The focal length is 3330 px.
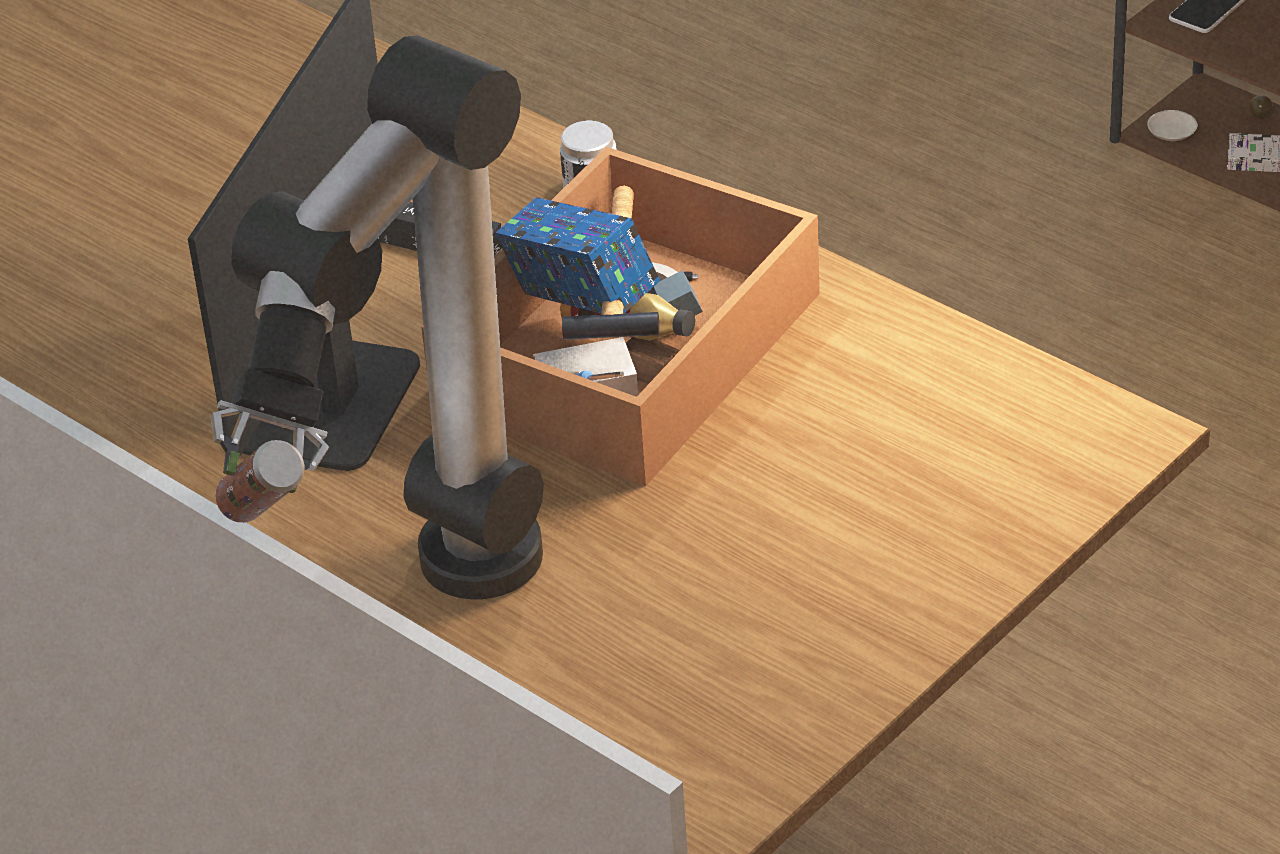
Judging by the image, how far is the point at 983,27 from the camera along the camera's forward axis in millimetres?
5984

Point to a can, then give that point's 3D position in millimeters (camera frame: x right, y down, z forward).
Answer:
[260,481], at (-372, 53, 3261)

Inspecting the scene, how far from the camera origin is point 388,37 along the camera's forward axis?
19.902ft

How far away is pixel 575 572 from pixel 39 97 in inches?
48.10

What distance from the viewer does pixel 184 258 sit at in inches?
164.59

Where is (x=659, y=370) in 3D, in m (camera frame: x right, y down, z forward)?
(0.023, -0.066, 3.909)

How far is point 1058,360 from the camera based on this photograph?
393.4 cm

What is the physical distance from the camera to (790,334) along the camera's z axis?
3999mm

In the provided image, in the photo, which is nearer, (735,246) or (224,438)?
(224,438)

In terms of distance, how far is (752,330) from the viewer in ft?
12.864

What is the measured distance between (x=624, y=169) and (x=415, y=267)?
28.9 cm

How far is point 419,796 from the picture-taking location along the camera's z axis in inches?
138.59

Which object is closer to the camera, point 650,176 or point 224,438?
point 224,438

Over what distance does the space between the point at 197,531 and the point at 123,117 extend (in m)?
1.049

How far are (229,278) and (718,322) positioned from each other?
58.8 centimetres

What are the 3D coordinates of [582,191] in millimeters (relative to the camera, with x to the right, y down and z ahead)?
(-70, -288, 4065)

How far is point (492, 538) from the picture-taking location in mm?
3619
